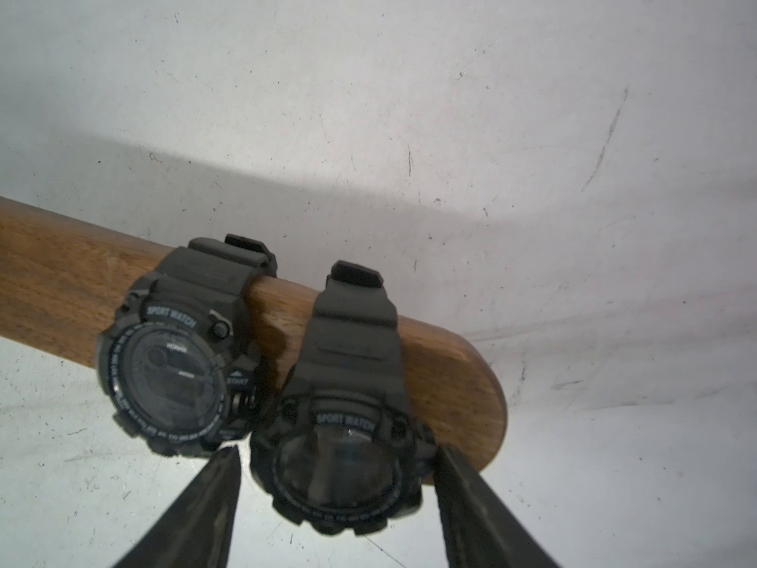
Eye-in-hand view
Scanning the picture right to left like Arabic text, which would you reach first, the inner black sport watch at (173, 373) or the outer black sport watch at (350, 343)? The outer black sport watch.
Splitting the picture with one vertical line so the outer black sport watch at (350, 343) and the inner black sport watch at (173, 373) land on different sides, which side gets the inner black sport watch at (173, 373): right or left? Left.
